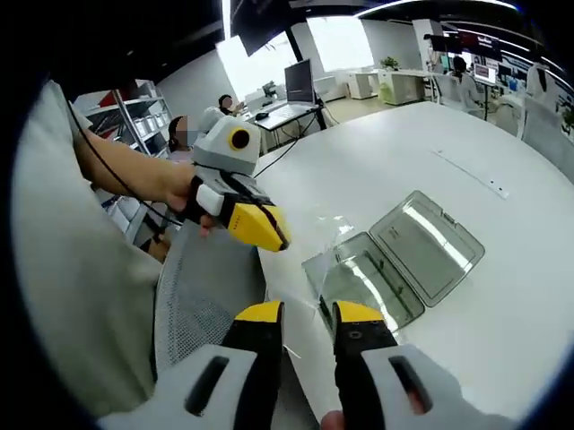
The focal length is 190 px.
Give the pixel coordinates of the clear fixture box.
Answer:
(363,287)

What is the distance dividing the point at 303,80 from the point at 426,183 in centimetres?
74.8

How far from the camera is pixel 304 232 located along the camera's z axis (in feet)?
1.321

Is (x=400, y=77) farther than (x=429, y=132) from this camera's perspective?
Yes

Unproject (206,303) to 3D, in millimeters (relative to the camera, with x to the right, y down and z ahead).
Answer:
(-143, 129, 237)

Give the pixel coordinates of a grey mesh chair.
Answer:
(198, 304)

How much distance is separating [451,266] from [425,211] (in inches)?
3.99

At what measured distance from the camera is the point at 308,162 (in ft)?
2.043

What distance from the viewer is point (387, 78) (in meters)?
2.712

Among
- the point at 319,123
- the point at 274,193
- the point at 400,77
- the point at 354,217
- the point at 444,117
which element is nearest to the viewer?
the point at 354,217

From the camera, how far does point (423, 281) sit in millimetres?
210

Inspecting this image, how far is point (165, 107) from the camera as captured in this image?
7.111ft

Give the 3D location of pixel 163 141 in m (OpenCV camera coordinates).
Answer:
(-2.231, -1.220, 2.267)

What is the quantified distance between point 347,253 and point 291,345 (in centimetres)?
17.9

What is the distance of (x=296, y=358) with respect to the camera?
223 millimetres

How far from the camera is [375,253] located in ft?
0.938

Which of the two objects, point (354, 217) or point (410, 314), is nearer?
point (410, 314)

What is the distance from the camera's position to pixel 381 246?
267 millimetres

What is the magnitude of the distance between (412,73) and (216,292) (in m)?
4.312

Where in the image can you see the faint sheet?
[314,273]

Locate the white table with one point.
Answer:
[501,322]
